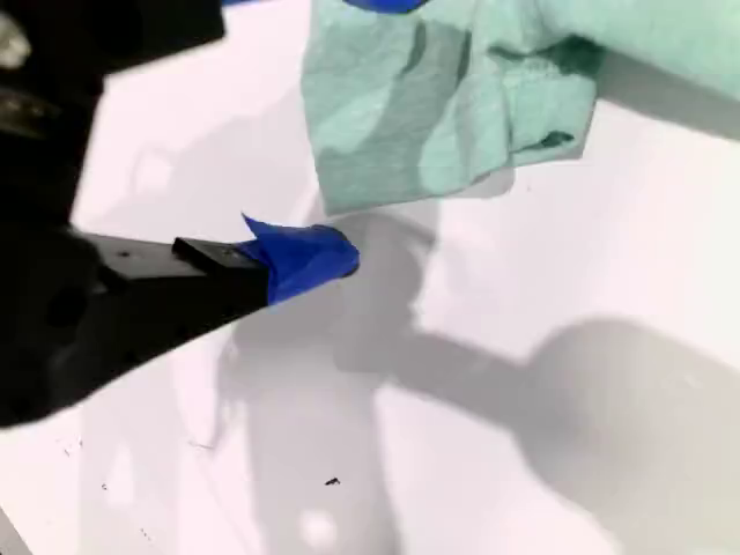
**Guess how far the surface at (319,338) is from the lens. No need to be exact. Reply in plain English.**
About 15 centimeters from the camera.

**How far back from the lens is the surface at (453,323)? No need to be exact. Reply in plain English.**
Maybe 13 centimeters.

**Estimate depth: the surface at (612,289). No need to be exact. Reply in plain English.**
11 centimeters from the camera.

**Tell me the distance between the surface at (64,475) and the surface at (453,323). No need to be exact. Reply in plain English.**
That's roughly 23 centimeters.

